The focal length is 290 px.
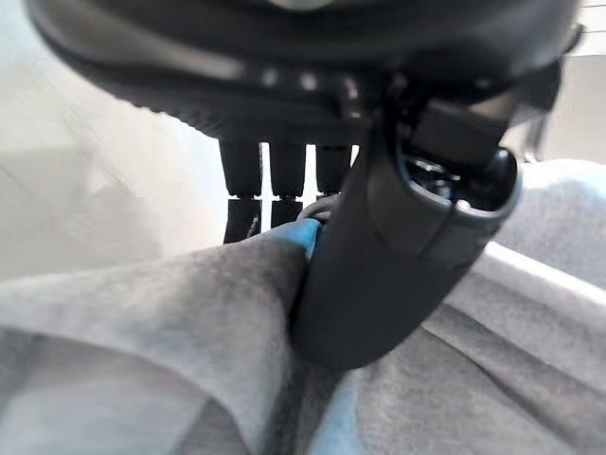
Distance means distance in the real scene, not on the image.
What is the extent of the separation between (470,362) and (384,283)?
0.039 metres

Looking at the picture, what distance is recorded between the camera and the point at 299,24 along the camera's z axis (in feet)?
0.141

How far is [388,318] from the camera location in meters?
0.066

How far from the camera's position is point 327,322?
0.070 meters

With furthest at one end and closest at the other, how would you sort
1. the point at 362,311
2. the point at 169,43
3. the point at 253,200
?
the point at 253,200
the point at 362,311
the point at 169,43

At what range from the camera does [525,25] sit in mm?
43

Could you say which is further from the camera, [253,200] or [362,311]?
[253,200]

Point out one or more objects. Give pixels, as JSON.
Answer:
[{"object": "cloth", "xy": [170, 323]}]

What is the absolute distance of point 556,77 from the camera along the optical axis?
51 millimetres

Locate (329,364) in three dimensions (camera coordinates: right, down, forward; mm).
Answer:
(3, 34, 78)

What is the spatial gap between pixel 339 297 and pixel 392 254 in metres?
0.017

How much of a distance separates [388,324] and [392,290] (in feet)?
0.035

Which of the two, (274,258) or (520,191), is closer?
(520,191)

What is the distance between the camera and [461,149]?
5.3cm

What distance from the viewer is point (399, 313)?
2.56 inches

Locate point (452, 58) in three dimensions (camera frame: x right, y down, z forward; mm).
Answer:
(22, -29, 46)

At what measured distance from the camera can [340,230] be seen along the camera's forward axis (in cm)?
6.2

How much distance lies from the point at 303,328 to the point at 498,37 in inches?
2.76
